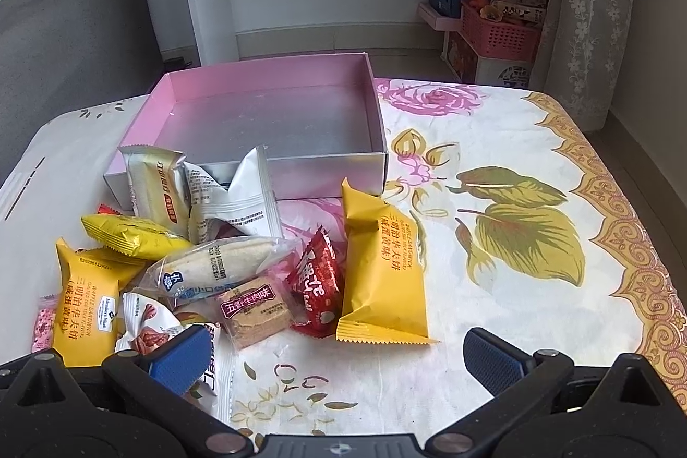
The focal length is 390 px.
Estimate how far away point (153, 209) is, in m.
0.30
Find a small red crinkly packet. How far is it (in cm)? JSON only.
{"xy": [318, 279], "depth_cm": 24.2}
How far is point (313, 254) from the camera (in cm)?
25.8
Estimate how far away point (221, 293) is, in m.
0.25
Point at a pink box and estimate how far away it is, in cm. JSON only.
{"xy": [312, 107], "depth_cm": 42.0}
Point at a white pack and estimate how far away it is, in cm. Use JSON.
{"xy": [245, 204], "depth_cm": 27.2}
